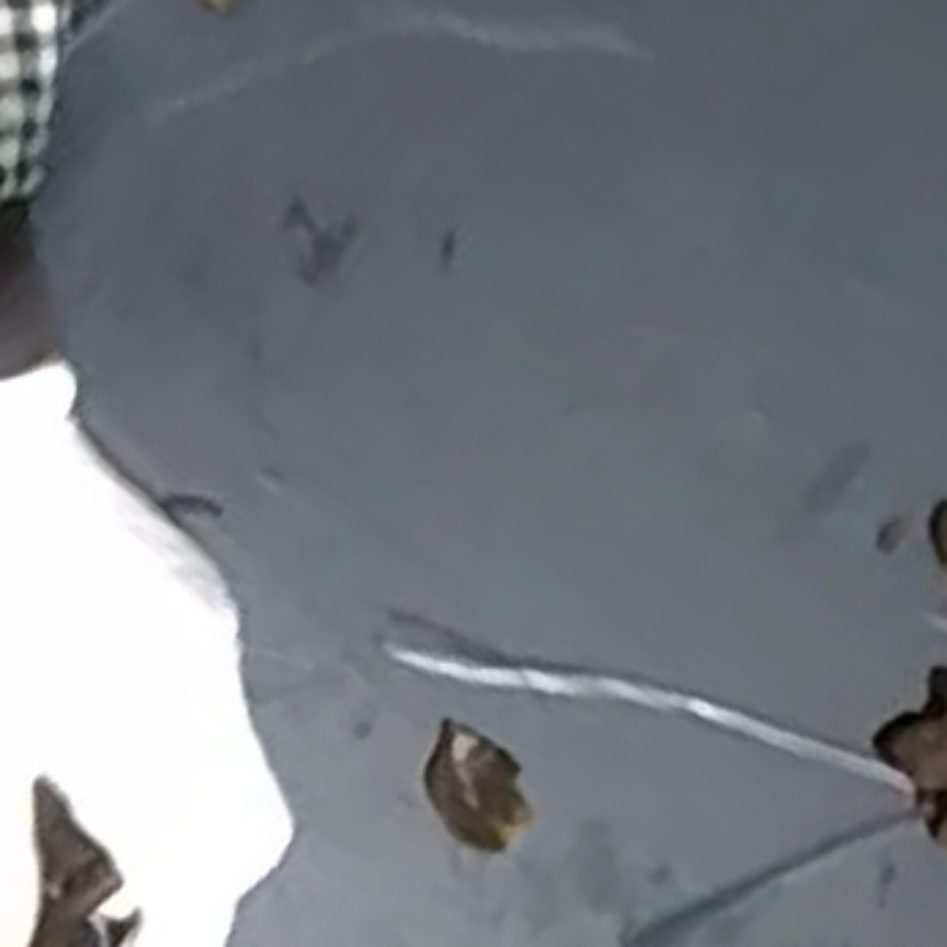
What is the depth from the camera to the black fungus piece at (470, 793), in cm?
51.3
